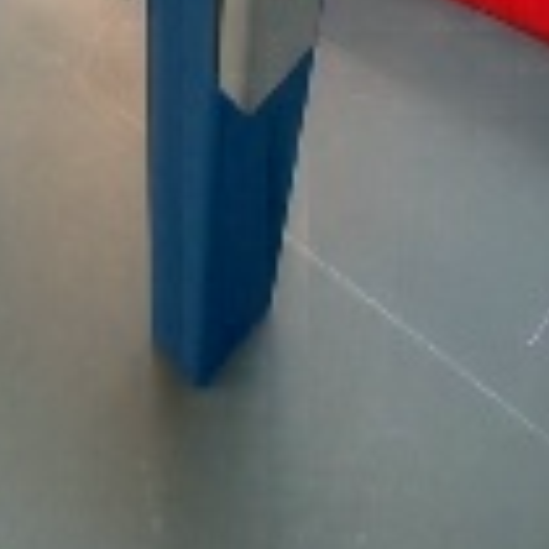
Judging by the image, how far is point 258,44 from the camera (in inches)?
5.26

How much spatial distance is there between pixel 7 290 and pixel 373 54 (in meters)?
0.136

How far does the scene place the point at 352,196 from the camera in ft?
0.848

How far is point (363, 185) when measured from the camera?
10.27 inches

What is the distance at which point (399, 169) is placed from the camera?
0.866 feet

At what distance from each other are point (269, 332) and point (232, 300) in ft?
0.061

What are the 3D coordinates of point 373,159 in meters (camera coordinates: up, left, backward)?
(0.028, -0.031, -0.265)

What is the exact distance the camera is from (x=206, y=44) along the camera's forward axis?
152 mm

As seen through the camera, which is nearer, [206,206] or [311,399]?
[206,206]

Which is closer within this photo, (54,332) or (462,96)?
(54,332)

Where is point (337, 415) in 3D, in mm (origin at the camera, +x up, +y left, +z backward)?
(-28, -16, -230)

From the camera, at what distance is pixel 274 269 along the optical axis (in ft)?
0.760

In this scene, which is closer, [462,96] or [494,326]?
[494,326]

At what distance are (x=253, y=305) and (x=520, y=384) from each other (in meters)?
0.075

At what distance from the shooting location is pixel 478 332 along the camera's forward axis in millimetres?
245

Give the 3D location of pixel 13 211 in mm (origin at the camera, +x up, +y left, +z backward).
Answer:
(14, 81, -245)

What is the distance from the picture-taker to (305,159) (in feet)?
0.862

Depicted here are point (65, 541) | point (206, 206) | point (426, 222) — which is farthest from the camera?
point (426, 222)

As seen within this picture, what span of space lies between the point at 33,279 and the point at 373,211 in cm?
10.5

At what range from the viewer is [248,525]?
0.216 metres

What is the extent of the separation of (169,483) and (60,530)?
0.030 m

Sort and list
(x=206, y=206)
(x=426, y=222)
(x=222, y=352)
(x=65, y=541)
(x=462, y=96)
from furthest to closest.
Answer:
(x=462, y=96), (x=426, y=222), (x=222, y=352), (x=65, y=541), (x=206, y=206)

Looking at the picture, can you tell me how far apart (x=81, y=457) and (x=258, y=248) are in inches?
2.49
